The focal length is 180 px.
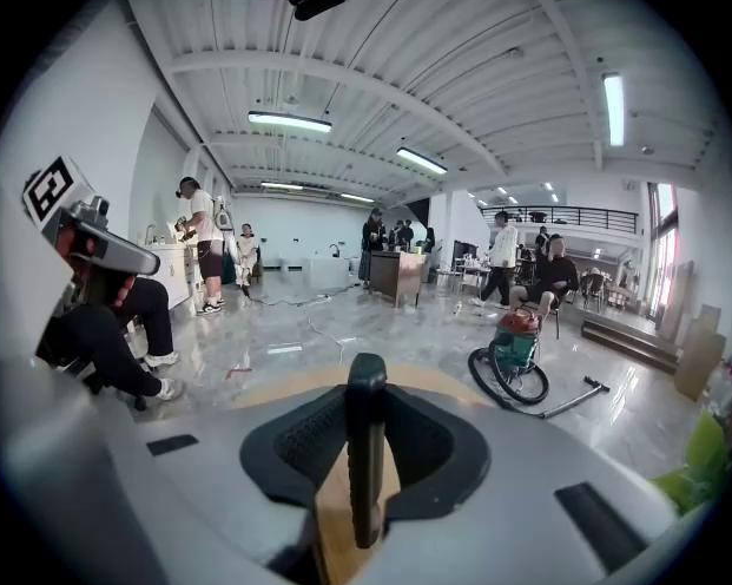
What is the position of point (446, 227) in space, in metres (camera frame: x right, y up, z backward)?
(2.153, 1.769, -4.431)

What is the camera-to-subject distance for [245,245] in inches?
120.01

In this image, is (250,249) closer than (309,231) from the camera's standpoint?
Yes

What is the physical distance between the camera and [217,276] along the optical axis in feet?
5.88

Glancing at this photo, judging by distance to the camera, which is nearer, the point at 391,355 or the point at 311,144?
the point at 391,355

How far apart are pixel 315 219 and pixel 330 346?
4.95m

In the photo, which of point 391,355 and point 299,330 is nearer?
point 391,355

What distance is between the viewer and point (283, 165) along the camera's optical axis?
12.387ft

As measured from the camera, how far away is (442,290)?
3950 millimetres

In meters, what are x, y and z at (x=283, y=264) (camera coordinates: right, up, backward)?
(-2.578, 0.875, -5.265)

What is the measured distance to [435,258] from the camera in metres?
5.07

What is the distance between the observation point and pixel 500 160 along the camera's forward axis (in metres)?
2.60

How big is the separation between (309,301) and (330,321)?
2.654ft

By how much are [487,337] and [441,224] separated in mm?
4270

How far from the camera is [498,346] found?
1041mm

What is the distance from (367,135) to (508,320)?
3.58m

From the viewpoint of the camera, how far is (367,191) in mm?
5242

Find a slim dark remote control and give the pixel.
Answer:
(366,466)
